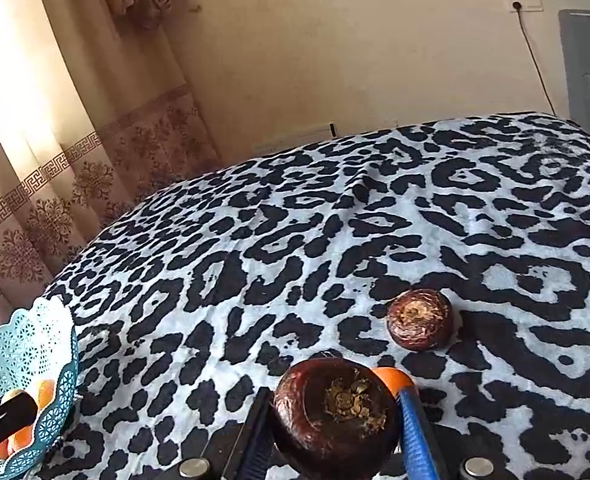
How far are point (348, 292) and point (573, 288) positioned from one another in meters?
0.164

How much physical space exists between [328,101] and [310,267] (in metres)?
1.470

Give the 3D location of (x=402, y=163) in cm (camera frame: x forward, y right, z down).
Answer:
(41.9, 12.3, -9.2)

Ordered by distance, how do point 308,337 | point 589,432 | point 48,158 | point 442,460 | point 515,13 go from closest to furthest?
point 442,460
point 589,432
point 308,337
point 48,158
point 515,13

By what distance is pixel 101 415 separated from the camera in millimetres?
257

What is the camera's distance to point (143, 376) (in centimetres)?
27.8

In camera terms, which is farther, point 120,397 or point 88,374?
point 88,374

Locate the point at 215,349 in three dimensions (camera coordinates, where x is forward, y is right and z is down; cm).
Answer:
(27.5, -6.3, 8.3)

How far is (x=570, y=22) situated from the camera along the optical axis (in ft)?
3.540

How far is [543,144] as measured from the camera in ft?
1.151

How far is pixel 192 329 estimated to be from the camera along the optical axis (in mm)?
305

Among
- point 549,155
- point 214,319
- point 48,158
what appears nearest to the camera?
point 214,319

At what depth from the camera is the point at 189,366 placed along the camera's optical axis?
0.269 metres

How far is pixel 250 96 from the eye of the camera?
166.4 centimetres

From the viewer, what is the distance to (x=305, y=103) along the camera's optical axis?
64.56 inches

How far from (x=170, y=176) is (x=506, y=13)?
1579mm

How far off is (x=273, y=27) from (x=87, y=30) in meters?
0.786

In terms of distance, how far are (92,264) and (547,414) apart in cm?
56.0

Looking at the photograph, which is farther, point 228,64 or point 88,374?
point 228,64

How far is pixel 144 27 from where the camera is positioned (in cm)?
133.0

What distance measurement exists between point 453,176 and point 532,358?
22.7cm

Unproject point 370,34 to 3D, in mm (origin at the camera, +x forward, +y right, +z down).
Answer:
(1414, 291, -899)
